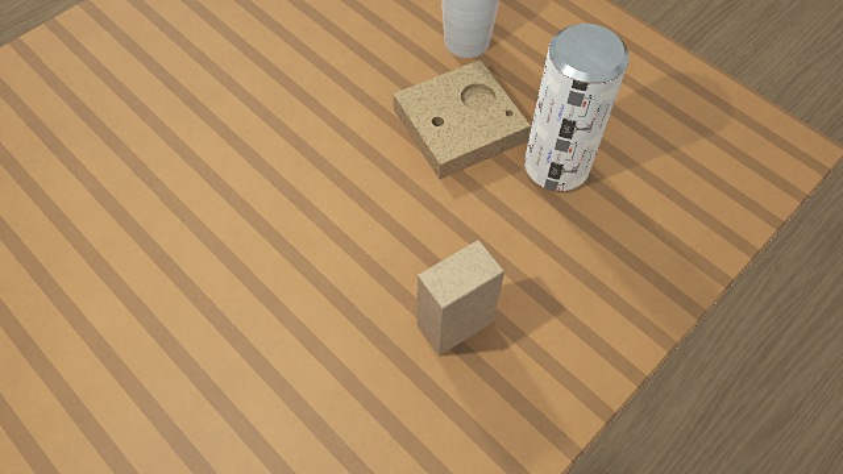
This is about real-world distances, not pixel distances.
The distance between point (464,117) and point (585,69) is 0.143 m.
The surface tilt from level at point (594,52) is 0°.
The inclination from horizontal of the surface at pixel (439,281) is 0°.
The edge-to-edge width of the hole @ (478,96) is 0.029 m.
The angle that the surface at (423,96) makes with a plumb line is 90°.
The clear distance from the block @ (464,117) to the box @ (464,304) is 0.104 m.
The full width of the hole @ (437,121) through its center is 0.010 m.
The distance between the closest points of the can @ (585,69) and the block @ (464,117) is 0.007 m.
